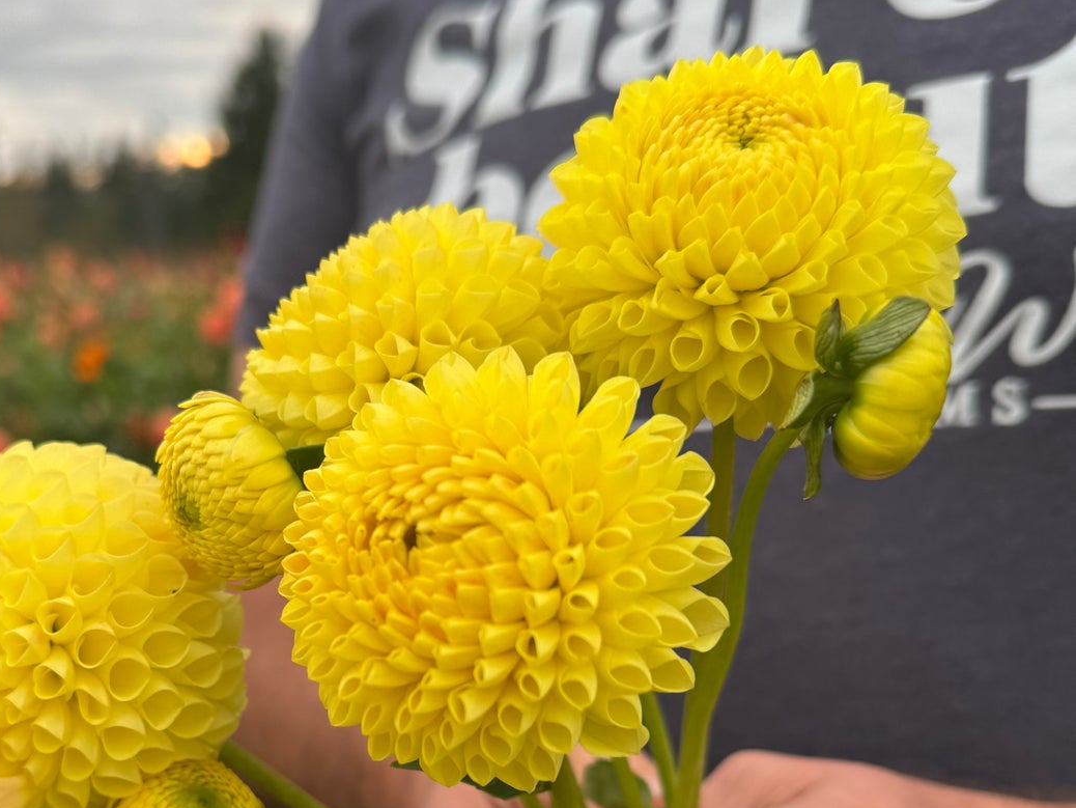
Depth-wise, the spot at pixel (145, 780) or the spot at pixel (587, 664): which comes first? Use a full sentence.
Depth-wise, of the spot at pixel (145, 780) and the spot at pixel (587, 664), the nearer is the spot at pixel (587, 664).
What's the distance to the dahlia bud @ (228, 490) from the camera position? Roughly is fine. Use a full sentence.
By my estimate, the dahlia bud @ (228, 490) is 14 inches from the camera.
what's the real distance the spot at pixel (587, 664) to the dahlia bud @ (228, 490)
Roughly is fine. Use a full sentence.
Between the spot at pixel (587, 664) and the dahlia bud @ (228, 490), the distance is 3 inches.
